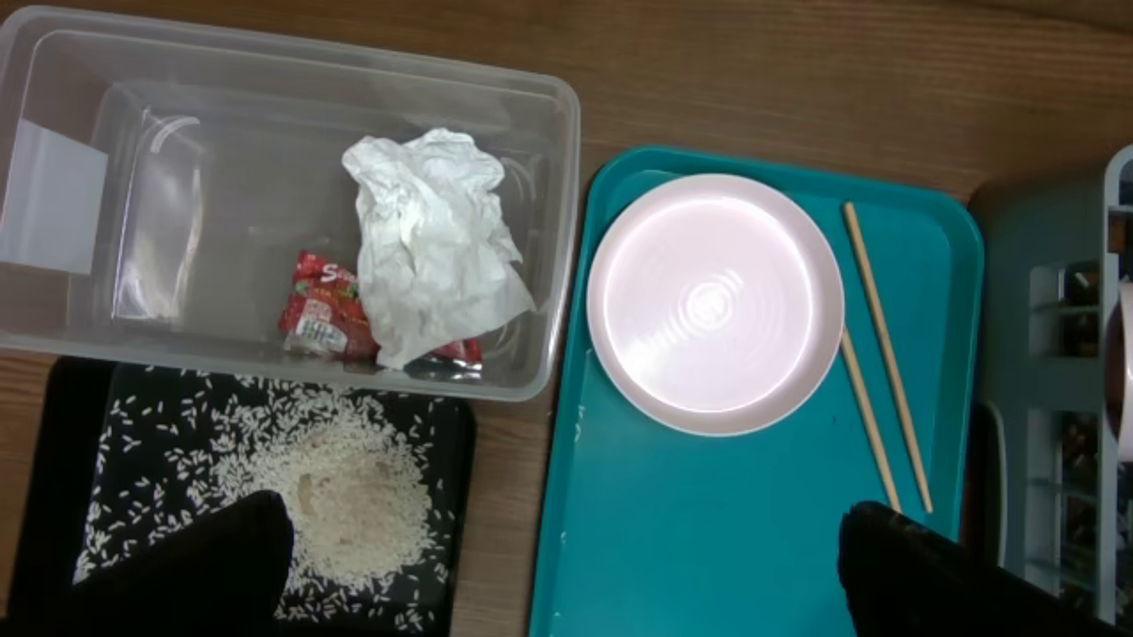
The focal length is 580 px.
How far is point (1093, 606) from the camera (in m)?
0.34
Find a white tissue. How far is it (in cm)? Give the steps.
Position in the image: (443, 291)
Opposite edges: (411, 141), (455, 340)
Span in pixels = √((455 - 411)² + (340 - 141)²) = 204 px
Real span ≈ 13.7 cm
Distance = focal length · real span / span in pixels = 580 · 13.7 / 204 = 39.0 cm
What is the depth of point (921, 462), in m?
0.43
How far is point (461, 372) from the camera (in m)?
0.40
